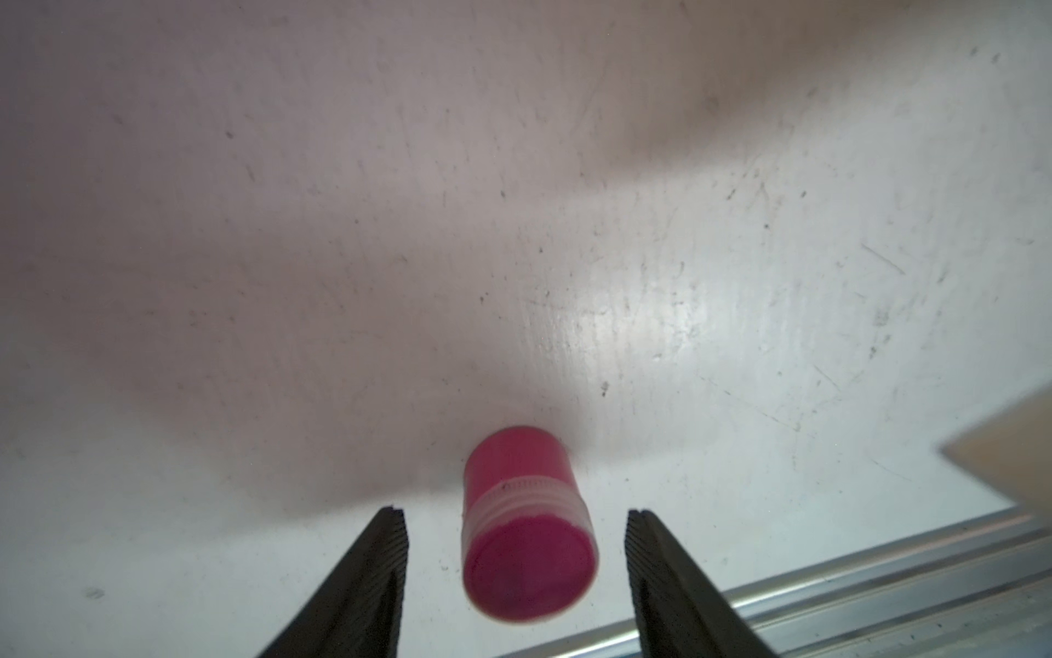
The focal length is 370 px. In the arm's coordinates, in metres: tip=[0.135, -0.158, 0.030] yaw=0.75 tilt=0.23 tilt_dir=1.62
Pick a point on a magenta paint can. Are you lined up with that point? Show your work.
Magenta paint can: at (526, 529)
Spot straight below the gripper: (527, 531)
Offset right in the picture ≈ -0.001 m
Offset up in the picture ≈ 0.009 m
Picture right, in the arm's axes = (cos(yaw), sin(yaw)) = (cos(0.75), sin(0.75)) = (0.732, 0.682)
Picture up, in the arm's axes = (-sin(yaw), cos(yaw)) = (-0.682, 0.732)
Move = offset right × picture right + offset up × picture up = -0.001 × (0.732, 0.682) + 0.009 × (-0.682, 0.732) = (-0.007, 0.006) m
New position = tip + move = (0.135, -0.158) + (-0.007, 0.006) = (0.128, -0.152) m
Distance to move = √((-0.007)² + 0.006²) = 0.009 m
Lined up (within 0.02 m)? 0.009 < 0.02, so yes
